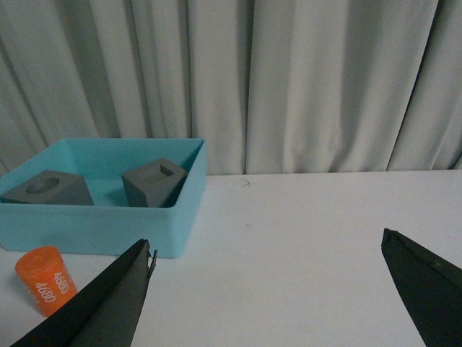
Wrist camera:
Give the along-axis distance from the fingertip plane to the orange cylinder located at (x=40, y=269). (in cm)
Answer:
The orange cylinder located at (x=40, y=269): 15.6 cm.
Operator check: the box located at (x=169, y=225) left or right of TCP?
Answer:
I'd say left.
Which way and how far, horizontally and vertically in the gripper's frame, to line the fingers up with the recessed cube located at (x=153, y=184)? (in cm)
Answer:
It's 13.9 cm left and 18.1 cm down.
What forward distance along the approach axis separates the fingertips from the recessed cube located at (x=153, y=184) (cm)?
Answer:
33.1 cm.
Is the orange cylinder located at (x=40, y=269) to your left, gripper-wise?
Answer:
Yes.
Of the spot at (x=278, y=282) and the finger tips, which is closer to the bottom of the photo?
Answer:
The spot at (x=278, y=282) is closer to the bottom edge than the finger tips.
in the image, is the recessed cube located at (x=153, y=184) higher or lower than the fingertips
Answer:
In the image, the recessed cube located at (x=153, y=184) appears higher than the fingertips.
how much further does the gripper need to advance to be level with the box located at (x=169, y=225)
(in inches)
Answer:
Roughly 9.4 in ahead of the tips.
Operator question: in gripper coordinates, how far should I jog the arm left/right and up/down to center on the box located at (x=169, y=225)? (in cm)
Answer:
Go 9.6 cm left and 19.1 cm down.
